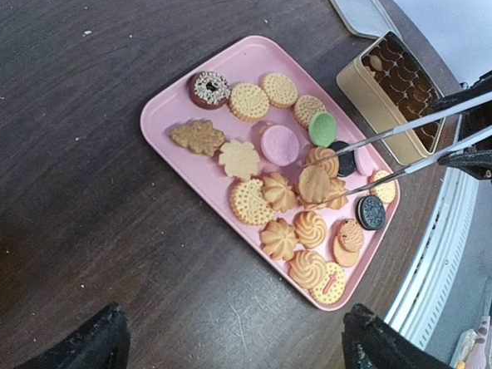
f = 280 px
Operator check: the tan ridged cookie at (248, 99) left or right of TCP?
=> Right.
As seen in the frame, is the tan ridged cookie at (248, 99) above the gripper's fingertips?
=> Yes.
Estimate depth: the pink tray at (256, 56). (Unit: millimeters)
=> Around 341 millimeters.
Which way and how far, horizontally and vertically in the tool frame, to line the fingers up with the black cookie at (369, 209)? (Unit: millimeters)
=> Right: 168 millimeters / down: 82 millimeters.
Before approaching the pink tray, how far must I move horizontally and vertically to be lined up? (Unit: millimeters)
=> Right: 26 millimeters / up: 90 millimeters.
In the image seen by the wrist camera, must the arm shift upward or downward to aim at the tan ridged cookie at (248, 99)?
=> Up.
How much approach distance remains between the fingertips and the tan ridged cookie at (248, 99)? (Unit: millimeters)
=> Around 253 millimeters.
